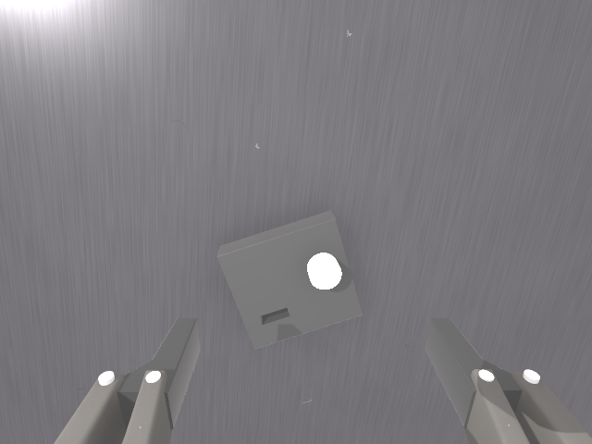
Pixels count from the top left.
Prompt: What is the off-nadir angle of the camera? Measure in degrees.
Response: 17

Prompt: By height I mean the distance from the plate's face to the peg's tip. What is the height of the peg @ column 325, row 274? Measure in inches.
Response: 0.4

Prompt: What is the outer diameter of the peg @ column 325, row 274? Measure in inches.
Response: 0.7

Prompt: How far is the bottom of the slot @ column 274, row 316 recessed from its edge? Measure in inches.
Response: 0.3

